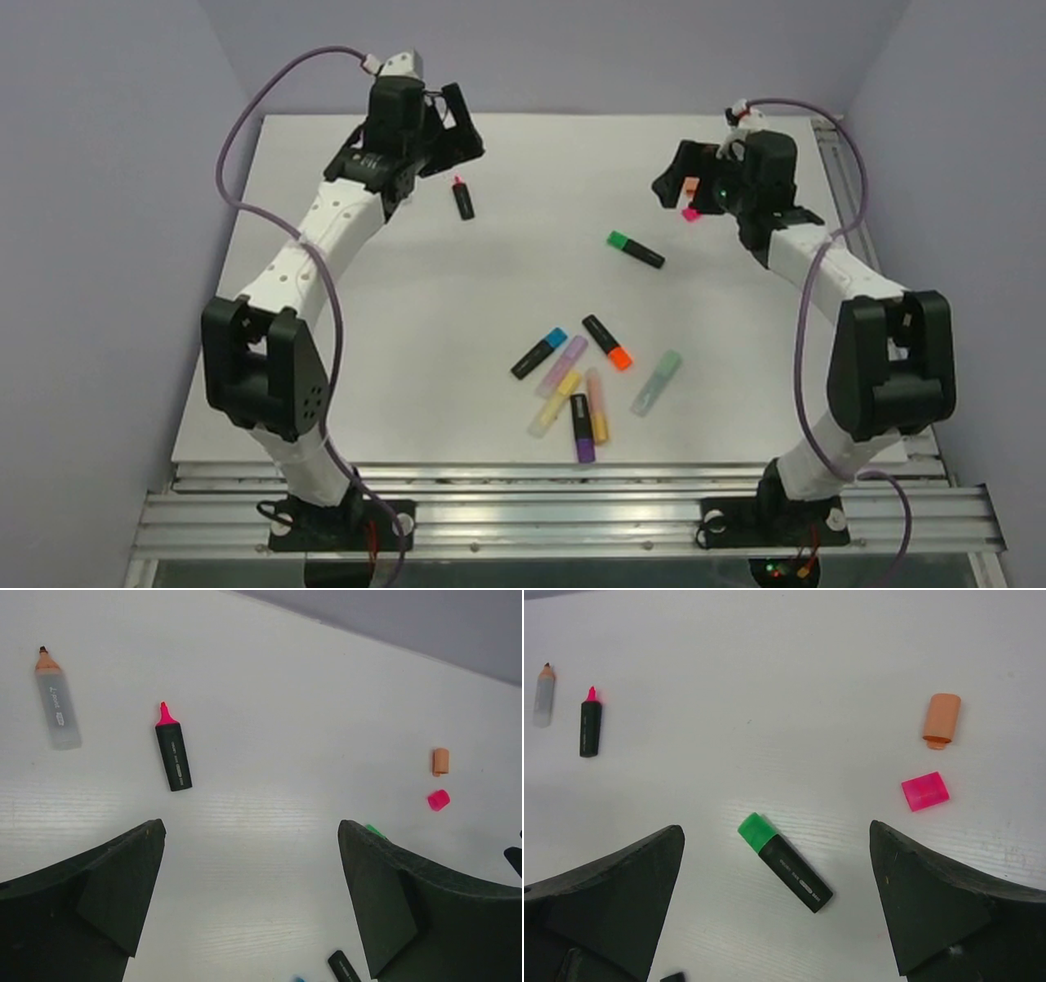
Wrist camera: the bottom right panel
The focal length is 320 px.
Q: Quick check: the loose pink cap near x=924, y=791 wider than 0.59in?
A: Yes.
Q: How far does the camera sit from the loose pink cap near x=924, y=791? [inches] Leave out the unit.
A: 10.1
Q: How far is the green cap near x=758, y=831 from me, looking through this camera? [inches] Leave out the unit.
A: 11.7
